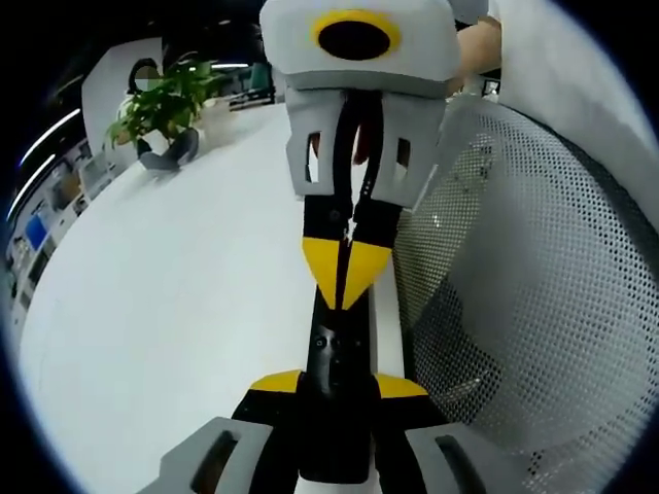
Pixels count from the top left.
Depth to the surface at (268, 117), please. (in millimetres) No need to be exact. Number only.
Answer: 705
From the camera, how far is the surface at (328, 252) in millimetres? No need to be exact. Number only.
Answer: 120
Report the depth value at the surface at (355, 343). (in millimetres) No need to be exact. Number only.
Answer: 127
